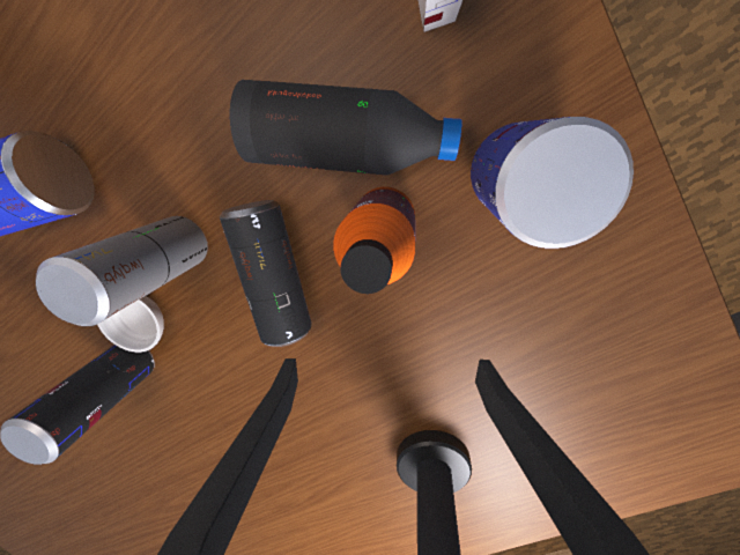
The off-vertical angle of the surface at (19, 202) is 61 deg.
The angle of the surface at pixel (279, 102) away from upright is 60 deg.
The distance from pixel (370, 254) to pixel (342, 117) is 11 cm.
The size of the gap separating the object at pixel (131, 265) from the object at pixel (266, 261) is 4 cm.
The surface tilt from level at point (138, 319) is 0 deg.
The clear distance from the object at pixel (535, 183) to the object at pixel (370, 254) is 5 cm.
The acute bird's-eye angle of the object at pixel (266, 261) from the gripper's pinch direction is 79 deg.
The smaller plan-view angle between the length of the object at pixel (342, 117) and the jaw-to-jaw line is 4 deg.
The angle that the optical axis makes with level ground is 67 deg.
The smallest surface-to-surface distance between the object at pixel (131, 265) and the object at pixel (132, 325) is 5 cm.
